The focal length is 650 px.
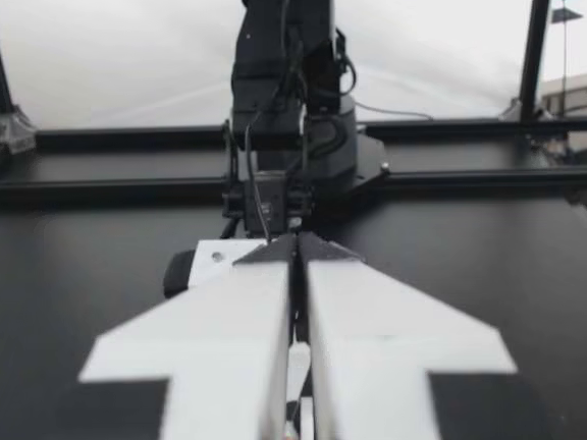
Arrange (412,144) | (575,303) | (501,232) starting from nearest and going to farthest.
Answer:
(575,303) < (501,232) < (412,144)

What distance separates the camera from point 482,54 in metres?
0.952

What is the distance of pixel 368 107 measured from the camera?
0.999 metres

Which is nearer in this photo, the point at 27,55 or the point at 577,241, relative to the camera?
the point at 577,241

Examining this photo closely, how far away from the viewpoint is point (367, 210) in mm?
729

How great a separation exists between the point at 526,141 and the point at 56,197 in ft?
1.998

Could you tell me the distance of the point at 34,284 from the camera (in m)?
0.636

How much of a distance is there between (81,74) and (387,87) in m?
0.470

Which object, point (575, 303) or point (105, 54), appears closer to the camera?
point (575, 303)

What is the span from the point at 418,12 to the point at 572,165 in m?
0.322

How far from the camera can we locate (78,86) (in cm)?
98.1

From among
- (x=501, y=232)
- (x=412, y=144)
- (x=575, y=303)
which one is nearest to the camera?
(x=575, y=303)

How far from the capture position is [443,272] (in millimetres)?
620

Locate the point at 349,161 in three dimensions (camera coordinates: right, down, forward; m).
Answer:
(0.065, -0.069, 0.762)

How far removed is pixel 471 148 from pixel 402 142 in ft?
0.304

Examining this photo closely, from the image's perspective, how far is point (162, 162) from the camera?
0.866 metres

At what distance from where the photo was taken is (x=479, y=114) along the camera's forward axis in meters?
0.978

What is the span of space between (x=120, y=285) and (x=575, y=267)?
1.428 feet

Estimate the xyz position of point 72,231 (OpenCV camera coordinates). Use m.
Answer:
(-0.242, 0.013, 0.720)

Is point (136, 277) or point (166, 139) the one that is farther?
point (166, 139)

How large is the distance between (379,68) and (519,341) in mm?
607

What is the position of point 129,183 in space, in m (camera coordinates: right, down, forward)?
(-0.194, -0.043, 0.778)

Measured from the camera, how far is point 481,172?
2.496ft
